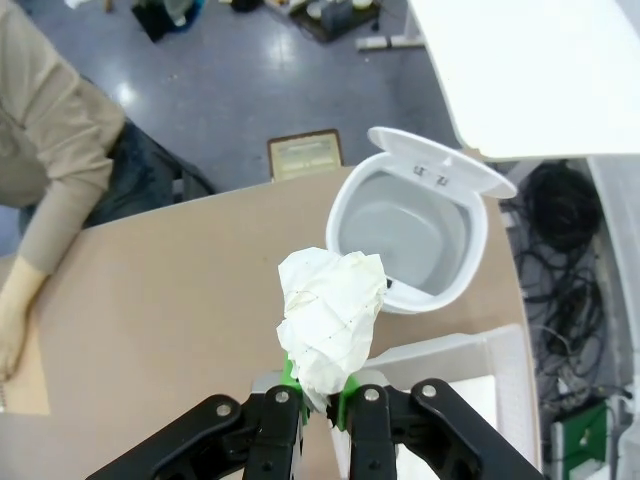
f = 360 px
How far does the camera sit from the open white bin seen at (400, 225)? 427 millimeters
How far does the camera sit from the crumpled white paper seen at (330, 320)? 109 millimeters
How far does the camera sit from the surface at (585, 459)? 912 millimeters
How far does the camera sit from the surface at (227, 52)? 1561 millimeters
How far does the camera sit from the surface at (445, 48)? 489 millimeters
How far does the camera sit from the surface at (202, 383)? 412 millimeters
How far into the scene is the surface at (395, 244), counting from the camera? 421 millimeters
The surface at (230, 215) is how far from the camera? 450 millimeters
